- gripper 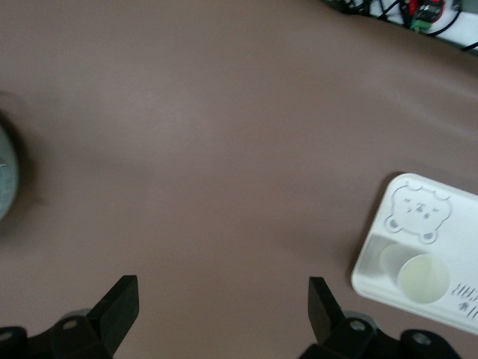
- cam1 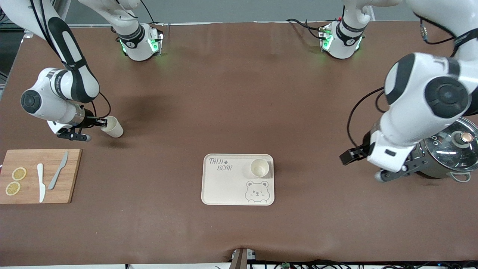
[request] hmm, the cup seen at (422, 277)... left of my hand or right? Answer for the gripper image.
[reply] Right
